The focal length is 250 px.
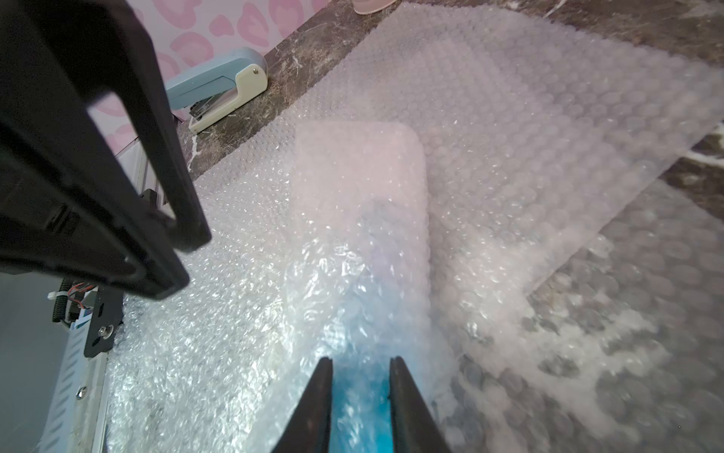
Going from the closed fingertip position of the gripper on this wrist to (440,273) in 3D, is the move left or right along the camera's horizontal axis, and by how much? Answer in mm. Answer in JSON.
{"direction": "right", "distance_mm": 50}

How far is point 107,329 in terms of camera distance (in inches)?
9.93

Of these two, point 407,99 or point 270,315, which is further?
point 407,99

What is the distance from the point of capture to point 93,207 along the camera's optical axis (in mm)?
65

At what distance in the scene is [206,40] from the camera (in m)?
0.46

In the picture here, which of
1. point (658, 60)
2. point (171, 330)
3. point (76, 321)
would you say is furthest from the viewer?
point (76, 321)

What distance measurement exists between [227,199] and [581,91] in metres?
0.32

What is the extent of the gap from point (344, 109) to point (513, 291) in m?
0.22

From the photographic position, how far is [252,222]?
24.8 centimetres

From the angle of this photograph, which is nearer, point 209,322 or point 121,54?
point 121,54

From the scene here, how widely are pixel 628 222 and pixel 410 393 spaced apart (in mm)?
145

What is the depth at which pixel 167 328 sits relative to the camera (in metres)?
0.23

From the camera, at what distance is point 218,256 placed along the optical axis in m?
0.25

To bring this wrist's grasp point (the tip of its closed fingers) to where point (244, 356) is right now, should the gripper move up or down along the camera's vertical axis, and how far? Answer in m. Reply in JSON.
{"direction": "down", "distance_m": 0.039}

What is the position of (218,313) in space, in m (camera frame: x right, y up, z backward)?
(-0.120, -0.068, -0.215)

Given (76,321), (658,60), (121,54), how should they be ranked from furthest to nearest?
(76,321) → (658,60) → (121,54)

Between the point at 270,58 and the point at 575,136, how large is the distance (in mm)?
422

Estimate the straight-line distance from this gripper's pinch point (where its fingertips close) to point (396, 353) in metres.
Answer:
0.02

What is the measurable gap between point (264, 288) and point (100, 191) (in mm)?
154

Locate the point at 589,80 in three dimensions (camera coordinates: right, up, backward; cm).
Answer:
(15.9, 9.4, -17.4)

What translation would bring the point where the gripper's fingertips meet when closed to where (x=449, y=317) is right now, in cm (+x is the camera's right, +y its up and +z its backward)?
(5.1, 0.2, -5.1)

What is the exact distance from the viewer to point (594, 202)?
5.56 inches

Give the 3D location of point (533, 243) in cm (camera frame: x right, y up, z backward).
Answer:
(10.0, -0.9, -14.5)

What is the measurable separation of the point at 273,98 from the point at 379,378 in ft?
1.14

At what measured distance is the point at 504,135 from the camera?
0.18 m

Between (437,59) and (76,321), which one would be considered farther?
(76,321)

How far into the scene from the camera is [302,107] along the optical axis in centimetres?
30.4
